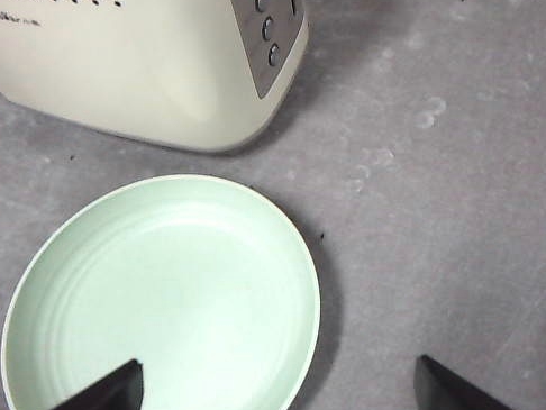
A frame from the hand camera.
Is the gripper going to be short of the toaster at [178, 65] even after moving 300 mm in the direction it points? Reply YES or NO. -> NO
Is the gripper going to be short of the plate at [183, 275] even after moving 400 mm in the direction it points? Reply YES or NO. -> NO
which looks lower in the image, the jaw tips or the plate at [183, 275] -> The jaw tips are lower in the image.
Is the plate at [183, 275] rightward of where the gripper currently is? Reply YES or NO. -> NO
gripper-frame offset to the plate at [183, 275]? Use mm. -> The fingertips will meet the plate at [183, 275] after a gripper-frame move of 65 mm left, 67 mm down and 210 mm forward.
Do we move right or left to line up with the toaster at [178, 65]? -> Relative to the gripper, the toaster at [178, 65] is on the left.
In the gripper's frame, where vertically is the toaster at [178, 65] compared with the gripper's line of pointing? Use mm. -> The gripper's vertical error to the toaster at [178, 65], expressed in its own frame, is 67 mm up.
